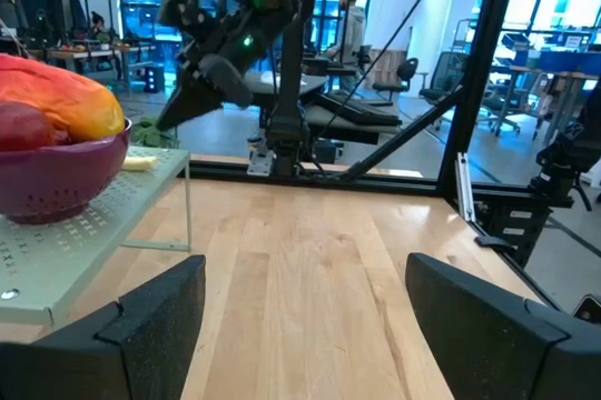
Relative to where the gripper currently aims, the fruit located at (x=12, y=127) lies 0.170 meters left and 0.025 meters up.
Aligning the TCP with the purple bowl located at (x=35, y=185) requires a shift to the left.
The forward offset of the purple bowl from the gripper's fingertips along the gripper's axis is 0.125 meters.
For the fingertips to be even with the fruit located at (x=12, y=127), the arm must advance 0.126 meters.
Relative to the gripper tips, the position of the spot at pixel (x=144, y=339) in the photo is lower.
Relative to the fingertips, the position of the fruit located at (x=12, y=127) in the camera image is higher.
